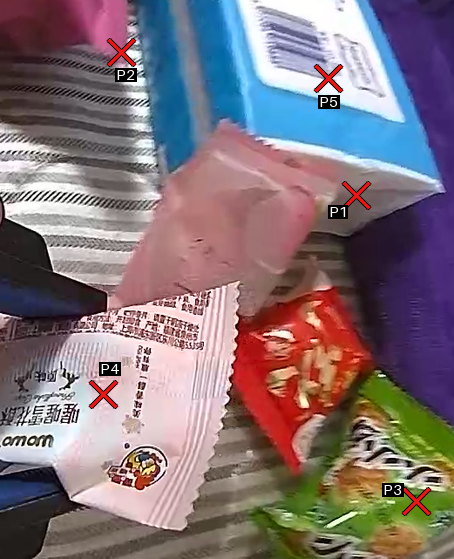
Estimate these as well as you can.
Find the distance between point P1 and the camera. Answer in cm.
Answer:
18.8
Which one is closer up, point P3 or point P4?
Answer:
point P4
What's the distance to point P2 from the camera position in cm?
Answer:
15.0
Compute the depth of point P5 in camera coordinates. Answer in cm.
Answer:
17.0
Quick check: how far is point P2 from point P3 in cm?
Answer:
16.0
